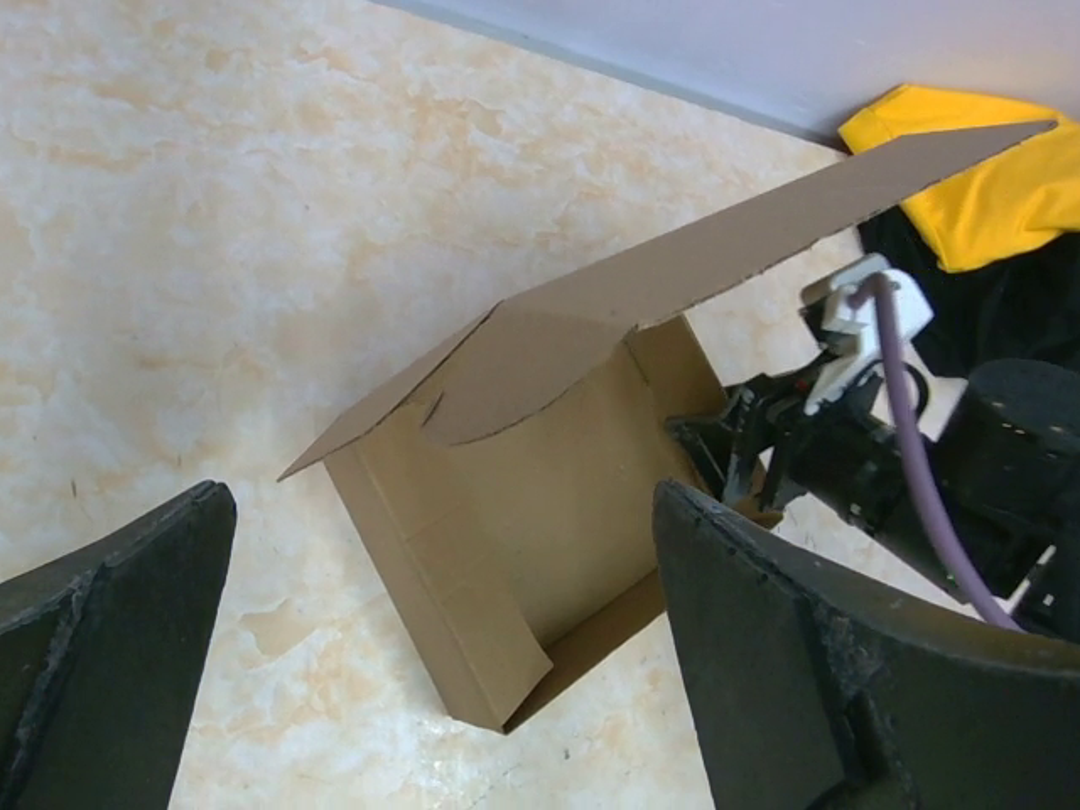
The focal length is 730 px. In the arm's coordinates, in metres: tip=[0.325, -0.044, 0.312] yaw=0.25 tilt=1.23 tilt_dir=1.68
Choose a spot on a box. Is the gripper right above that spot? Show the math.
Box: pixel (500, 456)
Where the gripper would land: (250, 598)
Offset right in the picture ≈ 0.157 m
Offset up in the picture ≈ 0.097 m
Picture right, in the arm's axes = (cos(yaw), sin(yaw)) = (cos(0.25), sin(0.25)) = (0.969, 0.247)
Picture up, in the arm's axes = (-sin(yaw), cos(yaw)) = (-0.247, 0.969)
Move = offset right × picture right + offset up × picture up = 0.157 × (0.969, 0.247) + 0.097 × (-0.247, 0.969) = (0.128, 0.133) m
Goal = tip + move = (0.325, -0.044) + (0.128, 0.133) = (0.453, 0.089) m
Distance to move = √(0.128² + 0.133²) = 0.185 m
Lined up (within 0.02 m)? 0.185 ≥ 0.02, so no
